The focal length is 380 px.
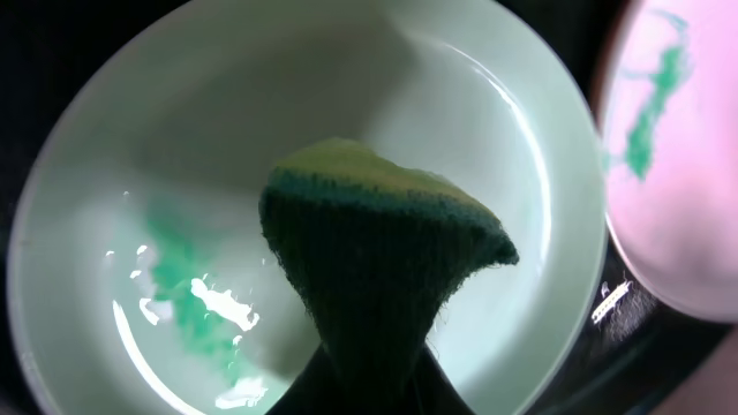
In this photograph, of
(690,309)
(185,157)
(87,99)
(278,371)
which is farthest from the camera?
(690,309)

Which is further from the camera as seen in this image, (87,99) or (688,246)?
(688,246)

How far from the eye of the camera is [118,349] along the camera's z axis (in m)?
0.11

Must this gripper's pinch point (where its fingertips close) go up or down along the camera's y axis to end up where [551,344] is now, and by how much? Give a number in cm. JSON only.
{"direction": "down", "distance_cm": 2.2}

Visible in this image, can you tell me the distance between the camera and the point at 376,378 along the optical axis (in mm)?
68

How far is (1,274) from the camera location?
0.320 feet

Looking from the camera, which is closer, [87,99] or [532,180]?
[87,99]

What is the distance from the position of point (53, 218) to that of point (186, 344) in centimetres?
5.7

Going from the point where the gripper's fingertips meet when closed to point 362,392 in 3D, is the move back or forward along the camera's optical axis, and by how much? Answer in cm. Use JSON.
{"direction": "back", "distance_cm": 2.8}

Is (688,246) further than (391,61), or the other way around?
(688,246)

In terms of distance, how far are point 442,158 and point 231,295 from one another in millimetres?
85

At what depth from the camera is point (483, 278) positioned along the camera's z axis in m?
0.15

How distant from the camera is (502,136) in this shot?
132 mm

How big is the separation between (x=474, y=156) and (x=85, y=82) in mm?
118

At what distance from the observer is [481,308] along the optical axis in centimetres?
15.5

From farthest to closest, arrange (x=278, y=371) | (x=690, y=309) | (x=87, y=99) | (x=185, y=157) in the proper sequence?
(x=690, y=309)
(x=278, y=371)
(x=185, y=157)
(x=87, y=99)

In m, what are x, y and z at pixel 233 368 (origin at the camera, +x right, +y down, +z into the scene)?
(-0.049, 0.057, 0.132)

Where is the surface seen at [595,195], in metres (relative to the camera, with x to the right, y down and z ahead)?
(0.083, -0.005, 0.137)

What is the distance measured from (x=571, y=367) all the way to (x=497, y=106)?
5.55 inches

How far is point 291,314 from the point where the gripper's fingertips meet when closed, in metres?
0.05

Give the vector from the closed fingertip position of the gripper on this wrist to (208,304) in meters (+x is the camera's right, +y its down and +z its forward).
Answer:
(-0.053, -0.002, 0.028)

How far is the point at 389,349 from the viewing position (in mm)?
71

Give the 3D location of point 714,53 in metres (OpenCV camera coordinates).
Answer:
(0.134, -0.060, 0.145)

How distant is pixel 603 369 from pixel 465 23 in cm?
18.8

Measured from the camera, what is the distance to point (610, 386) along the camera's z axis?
19.9cm

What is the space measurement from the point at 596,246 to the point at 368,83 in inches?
4.22

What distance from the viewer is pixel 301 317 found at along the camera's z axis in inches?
5.24
